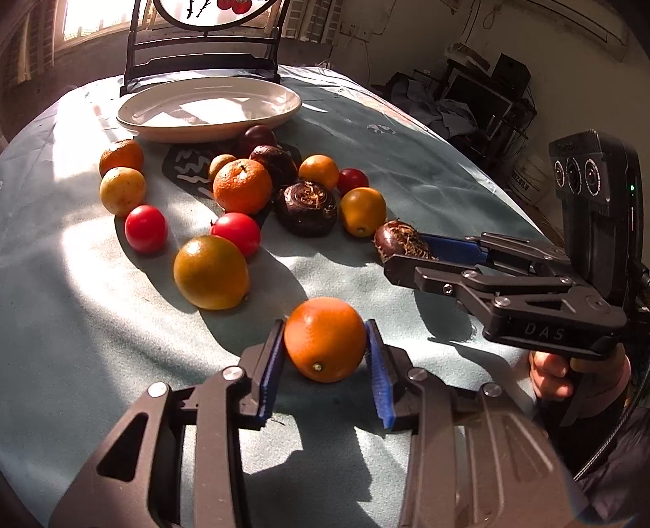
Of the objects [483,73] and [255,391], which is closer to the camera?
[255,391]

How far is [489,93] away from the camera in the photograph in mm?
998

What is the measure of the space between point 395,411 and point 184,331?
107 mm

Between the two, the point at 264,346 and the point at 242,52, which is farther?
the point at 242,52

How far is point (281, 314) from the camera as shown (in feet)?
0.461

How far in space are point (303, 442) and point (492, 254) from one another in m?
0.161

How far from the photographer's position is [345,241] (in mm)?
192

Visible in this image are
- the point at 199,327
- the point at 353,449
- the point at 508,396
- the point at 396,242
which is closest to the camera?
the point at 508,396

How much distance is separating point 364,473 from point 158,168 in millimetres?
277

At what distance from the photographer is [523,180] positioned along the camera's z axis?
0.993 metres

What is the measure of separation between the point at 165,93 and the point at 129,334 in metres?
0.386

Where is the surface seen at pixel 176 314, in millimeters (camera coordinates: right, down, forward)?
(-82, 28, 122)

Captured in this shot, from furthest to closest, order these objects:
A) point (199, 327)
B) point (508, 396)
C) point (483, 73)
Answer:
point (483, 73) → point (199, 327) → point (508, 396)

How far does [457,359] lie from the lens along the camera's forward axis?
0.129m

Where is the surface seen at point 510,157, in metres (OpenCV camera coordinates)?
(1.020, -0.579, 1.046)

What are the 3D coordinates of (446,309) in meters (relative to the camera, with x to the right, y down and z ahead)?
(0.088, 0.033, 0.169)

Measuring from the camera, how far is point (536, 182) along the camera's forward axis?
94.8 centimetres

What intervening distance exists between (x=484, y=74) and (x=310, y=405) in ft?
5.667

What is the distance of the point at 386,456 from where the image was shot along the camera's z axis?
92mm

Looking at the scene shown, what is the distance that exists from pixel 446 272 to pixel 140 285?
175 mm

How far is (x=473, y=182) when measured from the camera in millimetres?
372

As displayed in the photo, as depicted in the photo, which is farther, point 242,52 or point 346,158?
point 242,52

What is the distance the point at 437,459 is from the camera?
0.042 m
